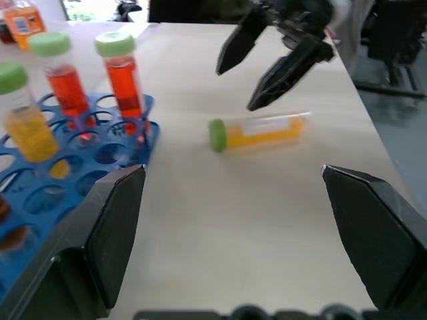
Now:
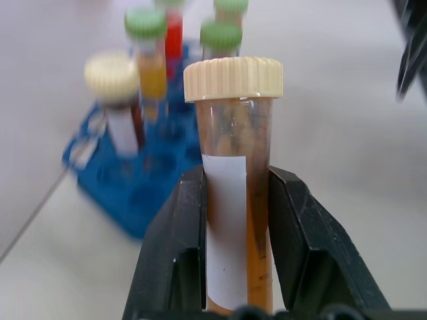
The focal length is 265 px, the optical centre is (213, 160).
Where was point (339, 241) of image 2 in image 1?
on the gripper
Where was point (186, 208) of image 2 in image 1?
on the gripper
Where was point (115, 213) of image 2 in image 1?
out of view
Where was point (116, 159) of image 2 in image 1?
out of view
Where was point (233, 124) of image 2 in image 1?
moved
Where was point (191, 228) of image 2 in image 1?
on the gripper
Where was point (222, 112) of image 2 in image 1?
moved
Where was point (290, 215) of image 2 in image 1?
on the gripper
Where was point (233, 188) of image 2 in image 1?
moved
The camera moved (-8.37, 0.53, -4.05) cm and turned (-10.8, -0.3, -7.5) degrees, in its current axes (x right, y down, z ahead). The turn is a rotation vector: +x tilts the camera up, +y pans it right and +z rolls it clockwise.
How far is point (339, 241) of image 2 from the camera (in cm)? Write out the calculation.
Same point in image 1: it moves with the camera, so can't triangulate
Estimated depth ~ 6.2 cm
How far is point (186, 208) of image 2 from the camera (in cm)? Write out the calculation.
Same point in image 1: it moves with the camera, so can't triangulate
Estimated depth ~ 7.0 cm
